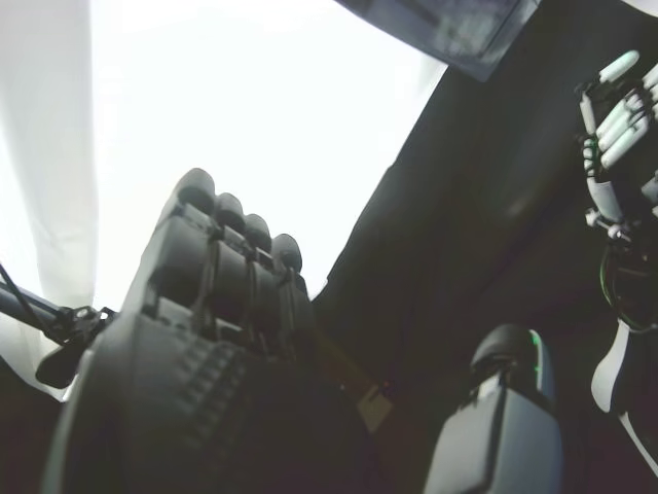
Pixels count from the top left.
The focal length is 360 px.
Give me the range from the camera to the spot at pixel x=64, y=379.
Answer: about 26.3 cm
